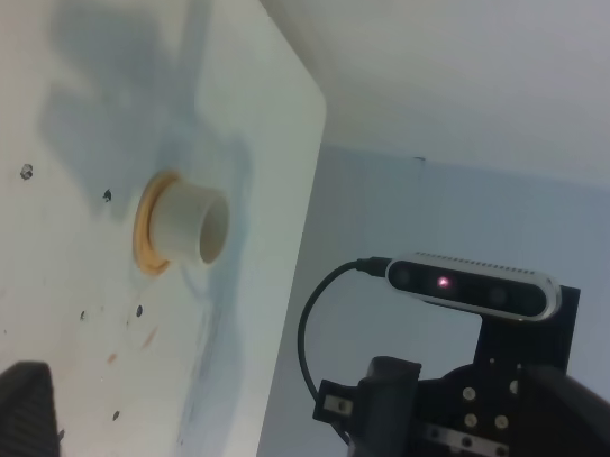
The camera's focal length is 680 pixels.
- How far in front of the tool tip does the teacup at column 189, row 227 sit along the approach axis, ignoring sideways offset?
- Roughly 11.8 inches ahead of the tips.
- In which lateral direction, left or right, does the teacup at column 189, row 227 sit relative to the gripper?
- Left, as far as I can tell.
